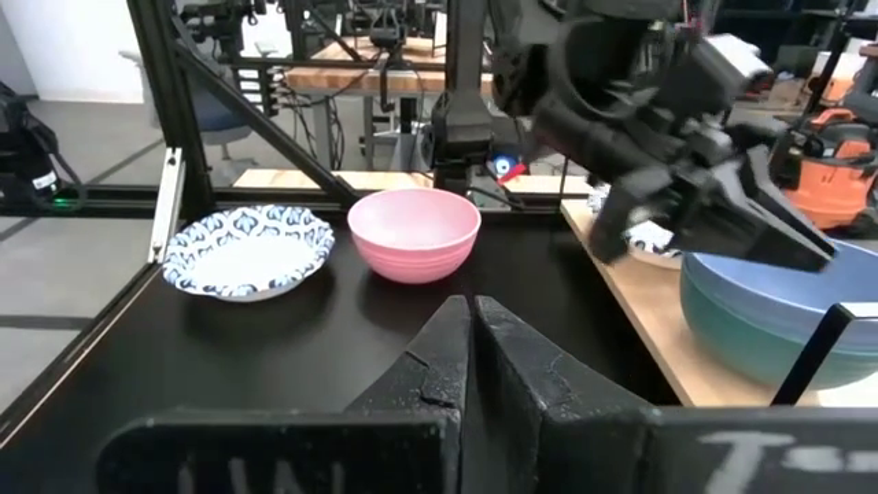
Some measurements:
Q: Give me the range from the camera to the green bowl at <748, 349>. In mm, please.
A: It's about 303mm away.
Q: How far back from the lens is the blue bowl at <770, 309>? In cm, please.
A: About 27.7cm from the camera.
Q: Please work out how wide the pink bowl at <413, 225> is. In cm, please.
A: It's about 12.6cm across.
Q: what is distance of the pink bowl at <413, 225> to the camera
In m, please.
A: Close to 0.559m.
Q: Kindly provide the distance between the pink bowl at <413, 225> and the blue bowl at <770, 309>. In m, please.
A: I get 0.374m.
